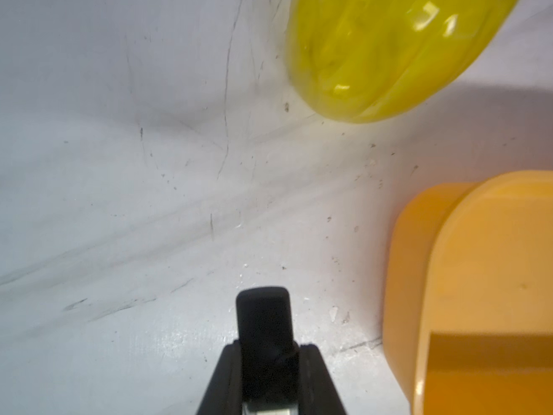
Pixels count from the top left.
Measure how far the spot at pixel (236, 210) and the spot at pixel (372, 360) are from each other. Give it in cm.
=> 14.7 cm
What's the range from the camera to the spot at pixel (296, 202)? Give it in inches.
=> I'd estimate 7.7 in.
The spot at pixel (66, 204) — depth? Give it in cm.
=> It's about 18.4 cm away.
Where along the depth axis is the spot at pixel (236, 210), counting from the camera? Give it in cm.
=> 19.3 cm, roughly.
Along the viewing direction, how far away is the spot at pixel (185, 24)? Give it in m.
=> That's 0.175 m.
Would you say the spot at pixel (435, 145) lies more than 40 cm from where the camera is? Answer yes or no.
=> No.
